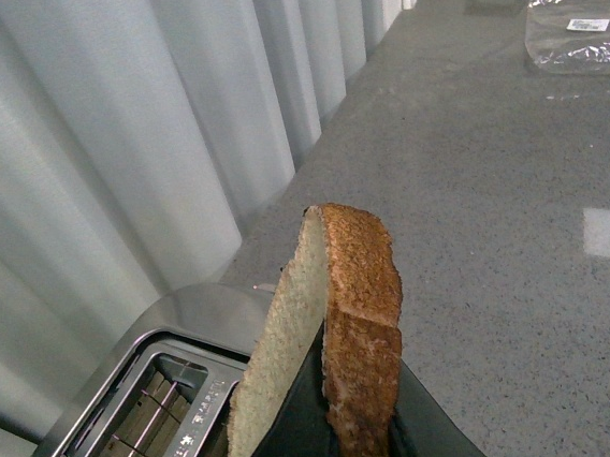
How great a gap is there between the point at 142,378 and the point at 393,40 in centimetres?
84.4

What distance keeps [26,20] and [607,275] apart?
54.5cm

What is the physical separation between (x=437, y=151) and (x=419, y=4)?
56.7 centimetres

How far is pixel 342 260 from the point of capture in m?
0.09

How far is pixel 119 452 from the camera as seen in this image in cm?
21.5

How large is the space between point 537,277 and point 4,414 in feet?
1.57

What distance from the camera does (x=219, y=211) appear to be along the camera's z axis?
48.9 cm

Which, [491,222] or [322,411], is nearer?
[322,411]

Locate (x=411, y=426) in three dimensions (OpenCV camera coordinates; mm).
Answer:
(16, 30, 64)

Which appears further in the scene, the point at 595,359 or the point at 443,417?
the point at 595,359

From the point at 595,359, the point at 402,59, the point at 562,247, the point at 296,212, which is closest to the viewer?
the point at 595,359

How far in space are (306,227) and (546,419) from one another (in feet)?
1.08

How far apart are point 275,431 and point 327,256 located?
0.123 feet

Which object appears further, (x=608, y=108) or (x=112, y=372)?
(x=608, y=108)

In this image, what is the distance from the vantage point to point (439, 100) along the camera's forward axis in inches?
27.11

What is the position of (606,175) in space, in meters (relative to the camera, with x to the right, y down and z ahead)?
(0.354, -0.063, 0.504)

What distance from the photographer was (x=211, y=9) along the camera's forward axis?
435 mm

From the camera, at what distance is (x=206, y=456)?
0.648ft

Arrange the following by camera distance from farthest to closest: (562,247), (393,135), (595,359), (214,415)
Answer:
(393,135)
(562,247)
(595,359)
(214,415)

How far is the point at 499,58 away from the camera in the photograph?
741 millimetres

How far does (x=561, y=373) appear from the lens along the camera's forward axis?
359 mm

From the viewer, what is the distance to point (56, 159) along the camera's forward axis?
0.999 feet

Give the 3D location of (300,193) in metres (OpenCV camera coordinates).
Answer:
(-0.007, -0.049, 0.599)
